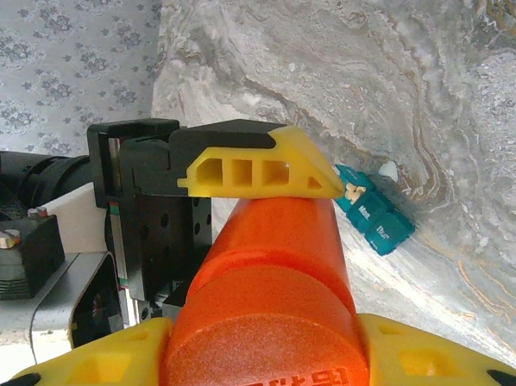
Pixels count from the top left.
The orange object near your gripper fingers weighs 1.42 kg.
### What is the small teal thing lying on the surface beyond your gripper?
It looks like a small teal toy vehicle, with something tan at one end.

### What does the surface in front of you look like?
Grey and beige swirled marble pattern

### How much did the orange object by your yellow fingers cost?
I can't tell its price from the photo.

### distance gripper fingertips→the spot at (265, 366), in centimetres? Leave out the unit.
2.1

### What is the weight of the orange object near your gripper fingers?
The orange object weighs 1.42 kg.

